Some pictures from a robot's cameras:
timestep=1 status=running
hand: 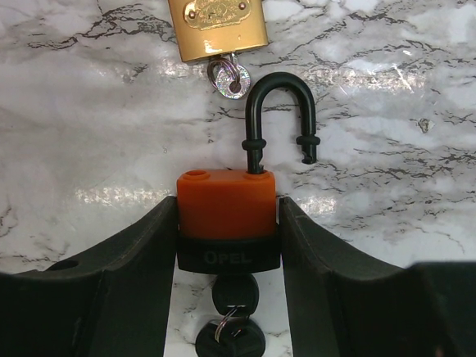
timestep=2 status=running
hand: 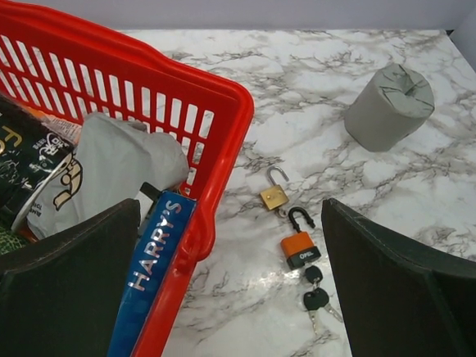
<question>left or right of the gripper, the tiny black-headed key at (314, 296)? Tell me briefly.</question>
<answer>For the tiny black-headed key at (314, 296), it's right.</answer>
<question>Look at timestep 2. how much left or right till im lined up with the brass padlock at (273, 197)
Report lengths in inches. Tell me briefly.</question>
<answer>2.1 in to the right, roughly.</answer>
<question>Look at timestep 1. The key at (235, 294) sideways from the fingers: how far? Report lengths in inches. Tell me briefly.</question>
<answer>Close to 0.1 in to the right.</answer>
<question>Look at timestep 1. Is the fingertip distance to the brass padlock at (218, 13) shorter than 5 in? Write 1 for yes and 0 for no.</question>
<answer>1</answer>
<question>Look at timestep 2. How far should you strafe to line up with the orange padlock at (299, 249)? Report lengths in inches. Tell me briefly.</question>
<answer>Best guess: 3.3 in to the right.</answer>
